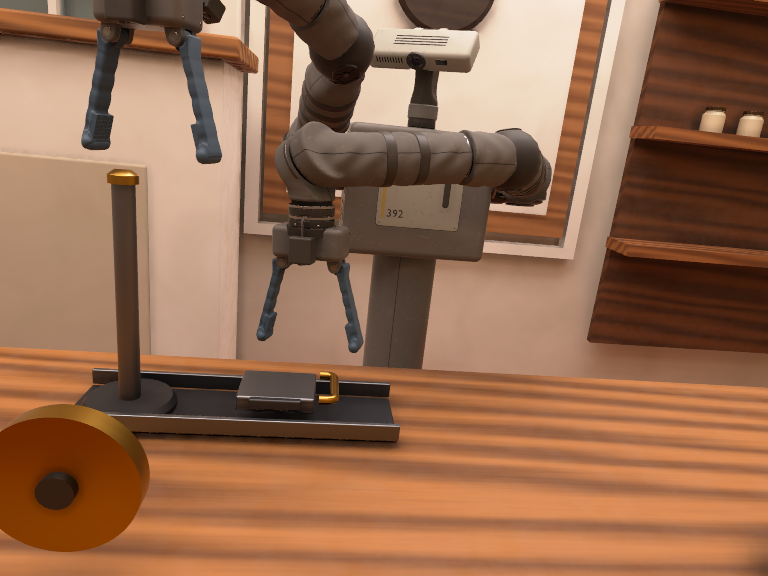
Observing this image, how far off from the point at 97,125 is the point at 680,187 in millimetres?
2543

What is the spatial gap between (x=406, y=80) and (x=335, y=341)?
4.109 ft

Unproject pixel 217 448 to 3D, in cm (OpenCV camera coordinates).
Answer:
(-20.1, 19.4, 64.7)

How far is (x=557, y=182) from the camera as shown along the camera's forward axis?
2455mm

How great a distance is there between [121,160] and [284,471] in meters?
1.38

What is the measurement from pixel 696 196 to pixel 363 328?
168.2cm

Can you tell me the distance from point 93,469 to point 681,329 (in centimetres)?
284.4

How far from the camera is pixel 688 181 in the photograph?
8.086ft

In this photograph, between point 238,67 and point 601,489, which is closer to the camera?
point 601,489

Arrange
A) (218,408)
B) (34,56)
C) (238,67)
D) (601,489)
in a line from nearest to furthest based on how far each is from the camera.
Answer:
1. (601,489)
2. (218,408)
3. (34,56)
4. (238,67)

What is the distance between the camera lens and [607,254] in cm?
255.1

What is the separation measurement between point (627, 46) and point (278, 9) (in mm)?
2236

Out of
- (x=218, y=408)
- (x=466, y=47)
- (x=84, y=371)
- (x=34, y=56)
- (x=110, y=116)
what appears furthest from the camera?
(x=34, y=56)

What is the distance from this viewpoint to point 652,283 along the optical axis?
8.509ft

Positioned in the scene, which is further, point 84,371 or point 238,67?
point 238,67

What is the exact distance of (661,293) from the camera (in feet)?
8.57

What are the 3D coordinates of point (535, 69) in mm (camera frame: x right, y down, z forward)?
(650, -938, 2299)

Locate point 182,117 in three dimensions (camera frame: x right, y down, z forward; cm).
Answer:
(-61.2, -51.8, 162.6)

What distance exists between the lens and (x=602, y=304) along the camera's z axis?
260.0 cm

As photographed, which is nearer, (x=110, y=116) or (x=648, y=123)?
(x=110, y=116)

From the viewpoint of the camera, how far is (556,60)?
2296mm

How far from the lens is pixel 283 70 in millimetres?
2213

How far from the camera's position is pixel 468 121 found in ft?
7.66
